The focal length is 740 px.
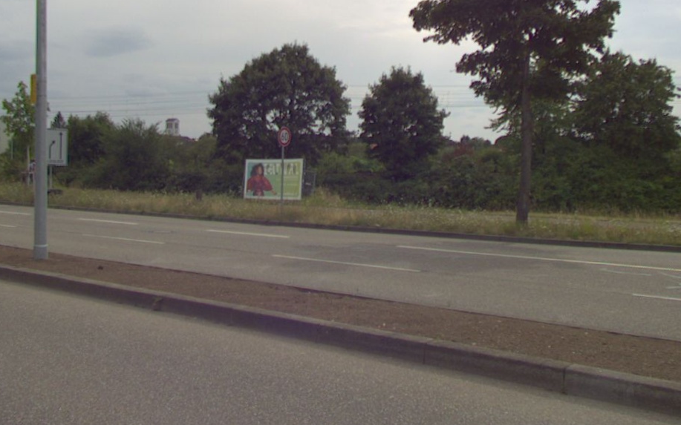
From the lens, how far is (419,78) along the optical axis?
55.4 meters

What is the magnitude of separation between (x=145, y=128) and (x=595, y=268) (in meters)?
45.5

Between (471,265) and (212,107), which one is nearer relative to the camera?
(471,265)

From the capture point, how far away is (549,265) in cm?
1383

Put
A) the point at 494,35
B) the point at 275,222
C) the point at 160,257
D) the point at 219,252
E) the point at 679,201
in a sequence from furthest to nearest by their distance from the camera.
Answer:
the point at 679,201 → the point at 275,222 → the point at 494,35 → the point at 219,252 → the point at 160,257

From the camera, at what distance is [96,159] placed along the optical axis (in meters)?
59.2

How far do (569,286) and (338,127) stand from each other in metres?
45.2

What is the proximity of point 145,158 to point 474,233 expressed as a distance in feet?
127

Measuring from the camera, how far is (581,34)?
1867cm

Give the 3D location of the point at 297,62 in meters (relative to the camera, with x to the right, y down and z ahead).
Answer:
(-3.28, -11.08, 55.46)

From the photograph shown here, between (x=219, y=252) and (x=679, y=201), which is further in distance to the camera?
(x=679, y=201)

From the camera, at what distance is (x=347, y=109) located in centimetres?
5594

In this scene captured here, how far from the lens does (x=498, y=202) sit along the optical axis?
162 ft

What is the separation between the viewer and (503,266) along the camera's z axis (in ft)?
43.9

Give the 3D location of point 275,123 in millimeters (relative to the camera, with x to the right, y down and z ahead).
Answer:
(-4657, -6084, 51662)

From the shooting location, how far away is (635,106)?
50.6m

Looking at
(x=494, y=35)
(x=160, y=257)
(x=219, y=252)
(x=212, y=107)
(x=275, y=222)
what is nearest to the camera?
(x=160, y=257)

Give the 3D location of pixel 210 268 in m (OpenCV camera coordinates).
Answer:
(-2.10, 0.87, 11.90)

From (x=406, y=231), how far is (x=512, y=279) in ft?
32.2

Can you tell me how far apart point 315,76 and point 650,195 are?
2366 centimetres

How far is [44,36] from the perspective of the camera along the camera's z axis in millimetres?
9797

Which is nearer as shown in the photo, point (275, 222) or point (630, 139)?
point (275, 222)

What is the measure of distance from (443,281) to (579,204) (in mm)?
39923
